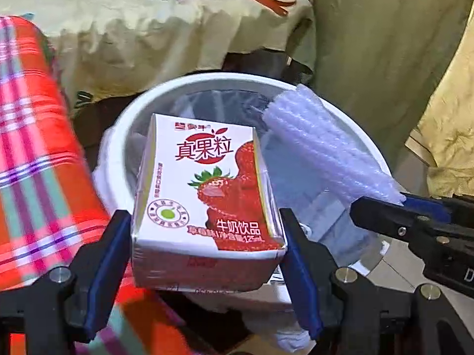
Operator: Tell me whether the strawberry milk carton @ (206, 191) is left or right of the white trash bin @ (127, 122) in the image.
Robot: Right
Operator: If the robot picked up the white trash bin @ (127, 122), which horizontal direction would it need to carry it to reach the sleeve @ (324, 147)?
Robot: Right
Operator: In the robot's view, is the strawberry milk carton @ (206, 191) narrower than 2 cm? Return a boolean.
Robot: False
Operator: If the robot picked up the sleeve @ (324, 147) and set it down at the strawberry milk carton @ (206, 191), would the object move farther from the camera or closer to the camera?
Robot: Closer
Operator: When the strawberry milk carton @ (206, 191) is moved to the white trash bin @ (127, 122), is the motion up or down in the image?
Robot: Up
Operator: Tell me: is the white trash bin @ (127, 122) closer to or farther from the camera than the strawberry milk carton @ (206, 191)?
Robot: Farther
